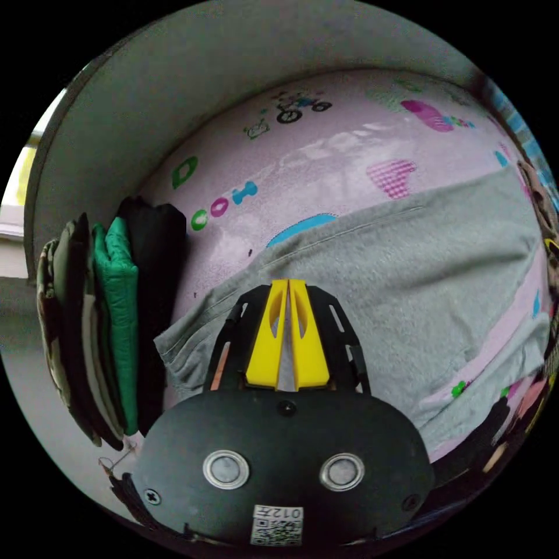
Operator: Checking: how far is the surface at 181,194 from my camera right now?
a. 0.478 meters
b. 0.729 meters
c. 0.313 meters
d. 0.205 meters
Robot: c
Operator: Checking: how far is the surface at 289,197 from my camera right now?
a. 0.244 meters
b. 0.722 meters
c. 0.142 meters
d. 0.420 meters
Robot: a
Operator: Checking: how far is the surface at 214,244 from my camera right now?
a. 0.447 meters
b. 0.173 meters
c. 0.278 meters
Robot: c
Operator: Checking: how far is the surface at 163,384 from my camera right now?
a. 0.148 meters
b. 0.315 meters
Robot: b
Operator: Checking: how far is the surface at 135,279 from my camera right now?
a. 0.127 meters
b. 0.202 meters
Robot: b
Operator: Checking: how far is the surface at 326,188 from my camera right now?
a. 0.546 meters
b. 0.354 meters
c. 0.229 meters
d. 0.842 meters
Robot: c
